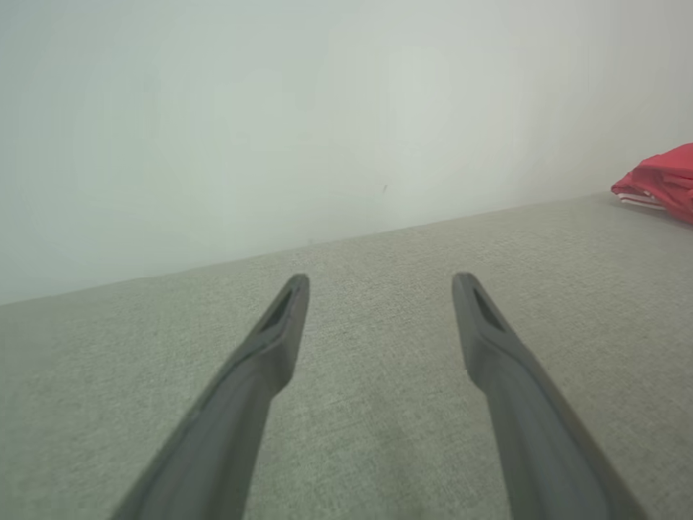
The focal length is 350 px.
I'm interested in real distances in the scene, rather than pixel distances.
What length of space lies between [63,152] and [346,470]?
42.3cm

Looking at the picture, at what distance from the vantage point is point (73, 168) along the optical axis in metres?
0.38

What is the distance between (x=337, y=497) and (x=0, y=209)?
452 millimetres

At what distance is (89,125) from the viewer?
37.6 centimetres

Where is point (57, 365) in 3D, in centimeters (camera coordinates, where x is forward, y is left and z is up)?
(20.9, 16.9, -6.1)

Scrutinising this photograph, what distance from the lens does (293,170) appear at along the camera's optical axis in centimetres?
46.8

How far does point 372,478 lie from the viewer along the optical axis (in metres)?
0.13

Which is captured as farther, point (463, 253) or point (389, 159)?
point (389, 159)

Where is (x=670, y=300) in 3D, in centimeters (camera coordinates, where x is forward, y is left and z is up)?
(22.3, -23.1, -2.8)

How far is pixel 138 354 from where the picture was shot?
212 mm

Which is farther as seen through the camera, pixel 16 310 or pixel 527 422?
pixel 16 310

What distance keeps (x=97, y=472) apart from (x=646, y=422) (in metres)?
0.24

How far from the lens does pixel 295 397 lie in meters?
0.17

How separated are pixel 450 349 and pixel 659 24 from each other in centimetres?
80.5

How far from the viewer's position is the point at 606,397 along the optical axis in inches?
6.21

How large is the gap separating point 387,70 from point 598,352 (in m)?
0.42

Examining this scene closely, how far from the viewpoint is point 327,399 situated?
169 mm

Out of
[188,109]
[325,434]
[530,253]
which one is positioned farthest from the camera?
[188,109]

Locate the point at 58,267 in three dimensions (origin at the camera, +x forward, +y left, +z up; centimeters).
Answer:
(41.4, 32.6, -0.9)

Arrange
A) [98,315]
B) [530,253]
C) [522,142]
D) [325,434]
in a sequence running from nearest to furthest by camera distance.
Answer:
[325,434] < [98,315] < [530,253] < [522,142]

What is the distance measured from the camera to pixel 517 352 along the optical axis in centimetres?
7.1

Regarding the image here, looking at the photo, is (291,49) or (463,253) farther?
(291,49)

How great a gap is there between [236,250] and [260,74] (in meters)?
0.22
